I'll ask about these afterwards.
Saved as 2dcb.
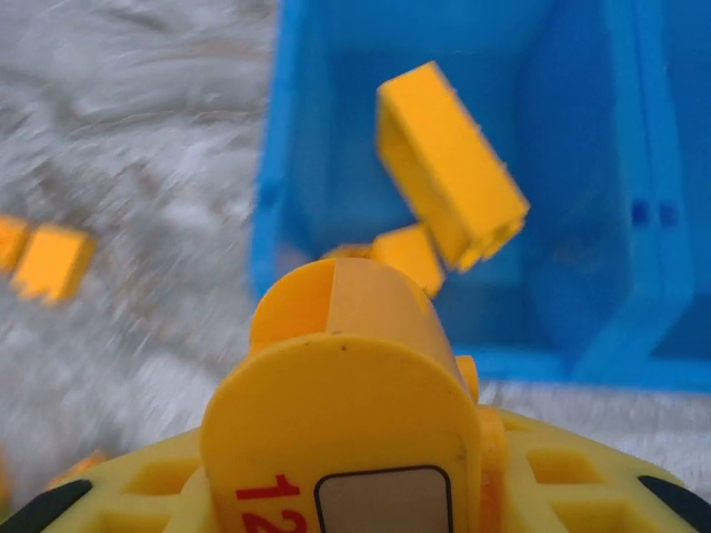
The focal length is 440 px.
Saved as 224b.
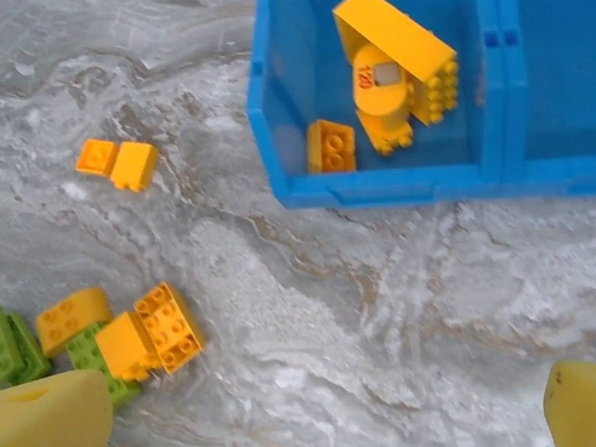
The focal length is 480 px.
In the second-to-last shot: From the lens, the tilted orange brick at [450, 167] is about 218 millimeters away.
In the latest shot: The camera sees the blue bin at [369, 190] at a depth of 323 millimeters.
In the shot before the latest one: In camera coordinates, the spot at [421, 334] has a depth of 62 millimeters.
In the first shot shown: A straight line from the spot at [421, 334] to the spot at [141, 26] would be 363 millimeters long.
